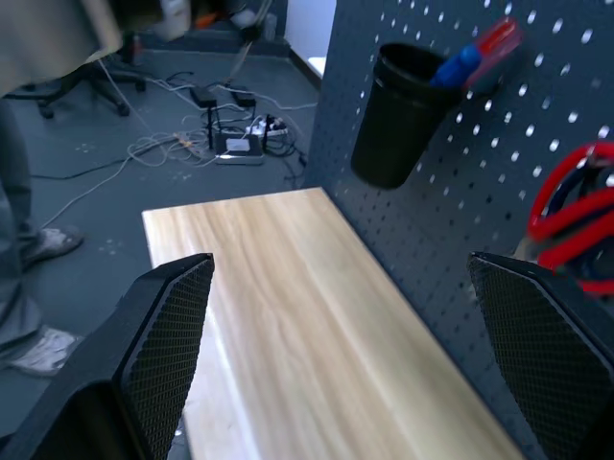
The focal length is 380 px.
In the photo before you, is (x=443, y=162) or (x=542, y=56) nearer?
(x=542, y=56)

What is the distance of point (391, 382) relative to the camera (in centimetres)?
39.1

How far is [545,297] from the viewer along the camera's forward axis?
72 millimetres

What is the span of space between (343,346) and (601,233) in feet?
0.88

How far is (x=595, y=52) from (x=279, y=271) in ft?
1.21

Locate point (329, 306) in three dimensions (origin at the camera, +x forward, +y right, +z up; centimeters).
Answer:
(45.6, 3.3, -9.2)

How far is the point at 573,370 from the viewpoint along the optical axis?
6.5cm

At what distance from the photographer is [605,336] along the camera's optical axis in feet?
0.20

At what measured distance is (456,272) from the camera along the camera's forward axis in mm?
391

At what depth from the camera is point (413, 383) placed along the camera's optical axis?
1.290 ft

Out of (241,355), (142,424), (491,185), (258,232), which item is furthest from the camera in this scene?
(258,232)

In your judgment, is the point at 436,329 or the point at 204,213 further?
the point at 204,213

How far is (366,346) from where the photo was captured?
42.0cm

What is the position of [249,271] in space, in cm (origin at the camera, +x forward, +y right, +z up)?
(47.8, -6.6, -5.3)

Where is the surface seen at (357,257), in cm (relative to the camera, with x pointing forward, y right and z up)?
(52.6, 7.6, -3.8)

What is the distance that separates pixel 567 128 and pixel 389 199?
0.23 m

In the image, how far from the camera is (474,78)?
277mm

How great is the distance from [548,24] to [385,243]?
0.30 metres

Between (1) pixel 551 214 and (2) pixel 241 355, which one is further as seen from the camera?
(2) pixel 241 355

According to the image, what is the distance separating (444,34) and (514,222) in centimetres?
18.8

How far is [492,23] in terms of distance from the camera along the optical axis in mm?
306

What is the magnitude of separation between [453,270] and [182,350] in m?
0.37

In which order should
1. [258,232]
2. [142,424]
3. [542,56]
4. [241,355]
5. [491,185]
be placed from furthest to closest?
1. [258,232]
2. [241,355]
3. [491,185]
4. [542,56]
5. [142,424]
